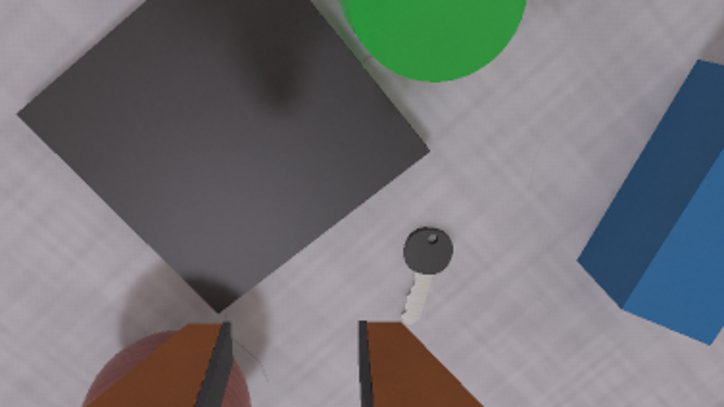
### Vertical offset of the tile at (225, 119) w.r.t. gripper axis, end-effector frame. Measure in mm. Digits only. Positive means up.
34

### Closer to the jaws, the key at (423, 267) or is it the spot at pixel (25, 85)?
key at (423, 267)

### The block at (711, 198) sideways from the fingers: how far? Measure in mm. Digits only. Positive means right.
128

